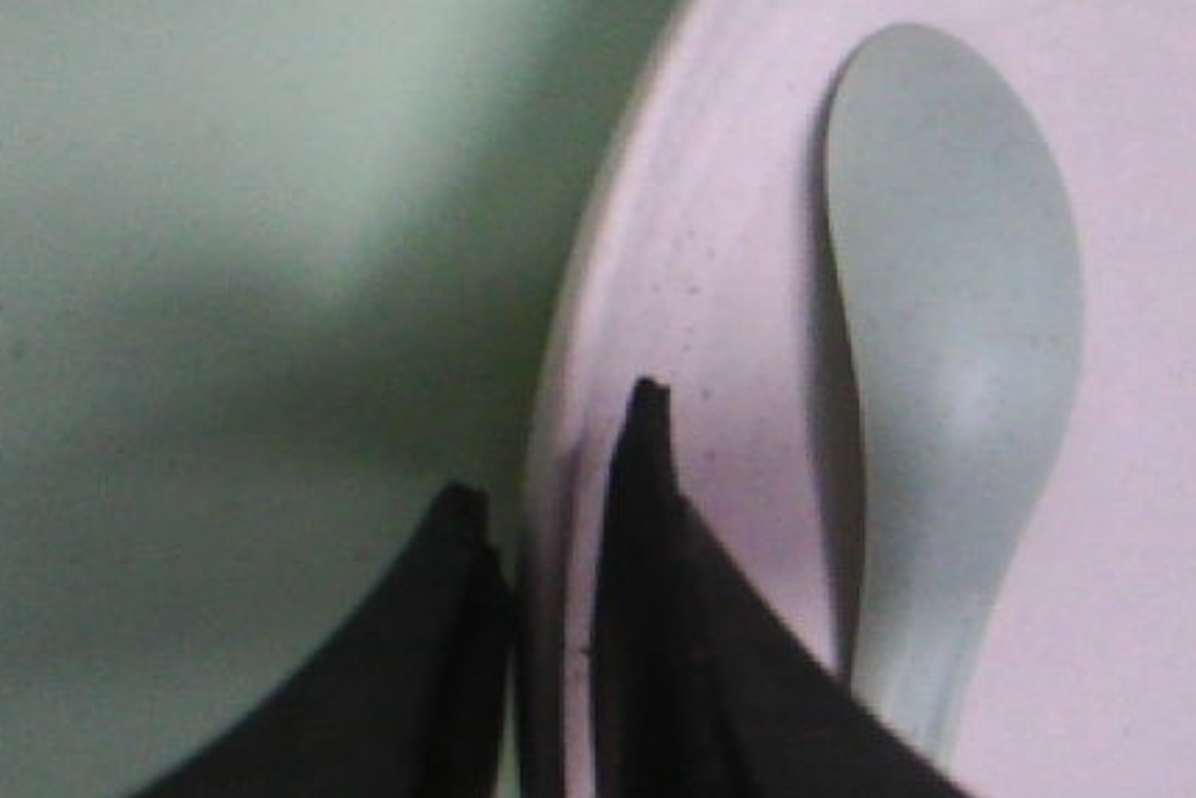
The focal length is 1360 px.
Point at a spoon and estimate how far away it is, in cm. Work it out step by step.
Pixel: (949, 204)
Opposite edges: (944, 35), (973, 651)
Size in pixels = √((973 − 944)² + (651 − 35)²) = 617 px
Actual size ≈ 7.8 cm
Distance from the camera = focal length × actual size / size in pixels = 1360 × 7.8 / 617 = 17.2 cm
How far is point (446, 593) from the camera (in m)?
0.098
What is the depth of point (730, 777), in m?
0.076
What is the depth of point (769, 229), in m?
0.160
